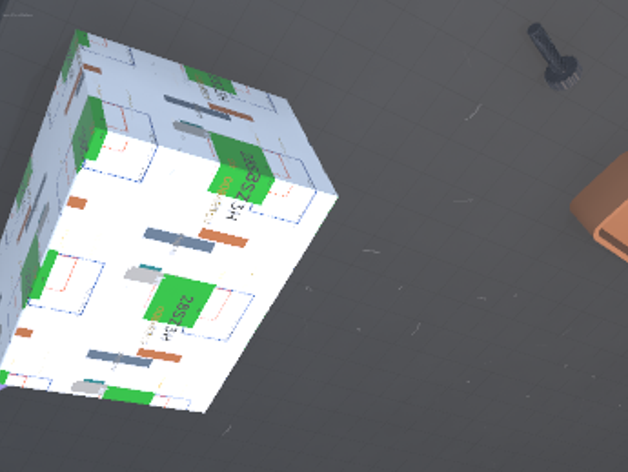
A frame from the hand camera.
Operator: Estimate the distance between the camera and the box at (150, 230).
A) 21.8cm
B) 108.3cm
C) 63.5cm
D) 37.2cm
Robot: D)
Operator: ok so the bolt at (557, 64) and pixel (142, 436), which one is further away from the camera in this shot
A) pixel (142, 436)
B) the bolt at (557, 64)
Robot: A)
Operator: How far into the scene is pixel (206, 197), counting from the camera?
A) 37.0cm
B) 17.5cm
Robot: A)
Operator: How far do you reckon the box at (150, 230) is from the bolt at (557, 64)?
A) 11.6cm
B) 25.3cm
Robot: B)
